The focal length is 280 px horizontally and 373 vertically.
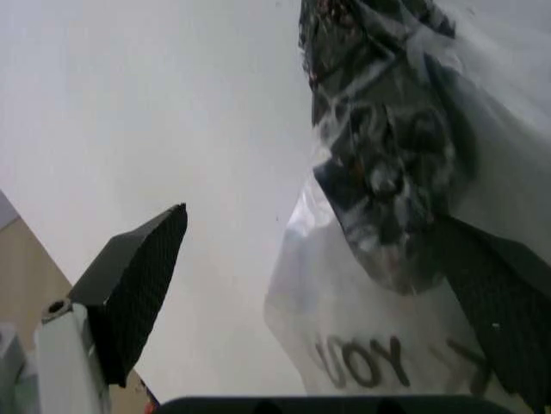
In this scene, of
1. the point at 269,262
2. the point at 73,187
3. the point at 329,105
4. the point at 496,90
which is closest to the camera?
the point at 496,90

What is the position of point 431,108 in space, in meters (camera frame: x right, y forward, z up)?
(0.064, 0.111, 0.030)

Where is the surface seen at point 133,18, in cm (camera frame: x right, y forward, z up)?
(-12.1, 24.1, 12.3)

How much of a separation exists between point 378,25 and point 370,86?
20mm

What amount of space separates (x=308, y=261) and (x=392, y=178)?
0.096 metres

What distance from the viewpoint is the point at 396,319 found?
0.525 feet

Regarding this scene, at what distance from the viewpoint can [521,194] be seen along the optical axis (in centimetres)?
10.8

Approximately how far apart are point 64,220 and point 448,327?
0.627 m

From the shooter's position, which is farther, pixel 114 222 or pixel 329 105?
pixel 114 222

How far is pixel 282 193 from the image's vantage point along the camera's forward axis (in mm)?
232

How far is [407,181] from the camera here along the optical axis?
0.389ft

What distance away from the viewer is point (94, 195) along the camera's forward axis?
0.419 metres

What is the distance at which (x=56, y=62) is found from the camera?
33.1 centimetres

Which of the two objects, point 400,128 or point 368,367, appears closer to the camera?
point 400,128

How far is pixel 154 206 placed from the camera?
13.55 inches

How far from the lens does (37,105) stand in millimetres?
398

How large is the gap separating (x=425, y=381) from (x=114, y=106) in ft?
1.117

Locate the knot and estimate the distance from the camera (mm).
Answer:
(388, 164), 121 mm
